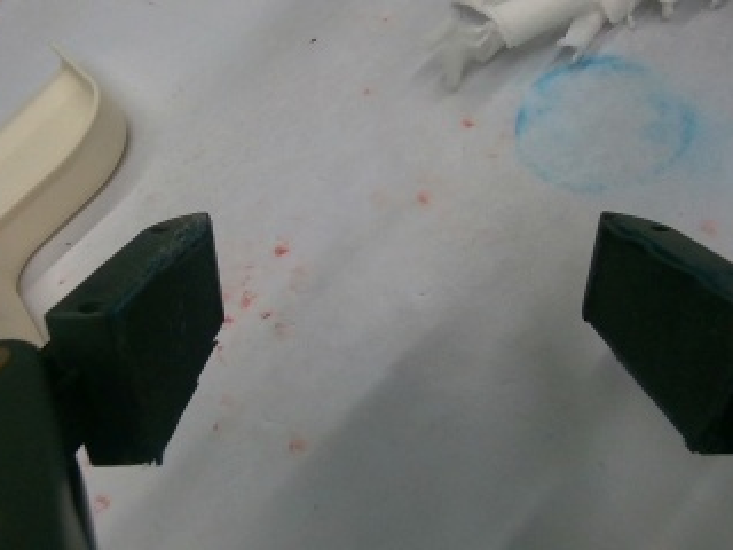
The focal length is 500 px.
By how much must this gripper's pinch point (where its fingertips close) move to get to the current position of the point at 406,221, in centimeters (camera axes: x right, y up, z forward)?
(0.4, 1.1, 3.4)

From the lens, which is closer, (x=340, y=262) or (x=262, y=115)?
(x=340, y=262)

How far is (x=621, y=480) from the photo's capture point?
0.096m

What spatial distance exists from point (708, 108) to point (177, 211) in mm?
164

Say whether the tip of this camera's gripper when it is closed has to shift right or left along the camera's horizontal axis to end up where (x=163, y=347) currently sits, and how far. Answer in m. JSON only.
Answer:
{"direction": "left", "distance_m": 0.041}

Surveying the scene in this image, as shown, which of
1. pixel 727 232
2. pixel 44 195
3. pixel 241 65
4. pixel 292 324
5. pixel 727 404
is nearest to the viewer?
pixel 727 404

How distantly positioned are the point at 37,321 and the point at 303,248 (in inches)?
3.94

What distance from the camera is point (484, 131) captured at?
5.80 inches

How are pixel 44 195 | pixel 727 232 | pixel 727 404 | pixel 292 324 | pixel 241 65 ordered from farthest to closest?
1. pixel 241 65
2. pixel 44 195
3. pixel 292 324
4. pixel 727 232
5. pixel 727 404

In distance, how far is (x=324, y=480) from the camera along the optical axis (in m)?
0.115

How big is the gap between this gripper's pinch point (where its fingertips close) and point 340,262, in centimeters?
3.8

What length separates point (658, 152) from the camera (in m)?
0.126

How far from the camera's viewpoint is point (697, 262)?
73 millimetres

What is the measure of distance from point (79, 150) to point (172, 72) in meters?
0.061

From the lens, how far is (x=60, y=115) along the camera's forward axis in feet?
0.753

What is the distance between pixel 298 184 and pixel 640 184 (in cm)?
9.9

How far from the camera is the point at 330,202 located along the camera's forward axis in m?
0.154

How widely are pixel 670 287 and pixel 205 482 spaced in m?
0.112

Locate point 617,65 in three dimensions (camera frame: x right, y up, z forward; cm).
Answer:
(7.3, 6.1, 14.2)

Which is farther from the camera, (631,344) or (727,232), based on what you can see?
(727,232)

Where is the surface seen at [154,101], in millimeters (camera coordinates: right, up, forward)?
(-91, 74, 214)

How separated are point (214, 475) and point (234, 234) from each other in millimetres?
73

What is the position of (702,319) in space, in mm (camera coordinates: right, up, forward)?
(47, -6, 69)

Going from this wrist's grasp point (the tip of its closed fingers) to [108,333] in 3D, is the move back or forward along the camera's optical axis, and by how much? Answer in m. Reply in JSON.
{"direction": "back", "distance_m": 0.038}

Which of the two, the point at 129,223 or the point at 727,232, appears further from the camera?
the point at 129,223

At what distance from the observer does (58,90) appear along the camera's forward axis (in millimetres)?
239

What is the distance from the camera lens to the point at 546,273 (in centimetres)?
12.1
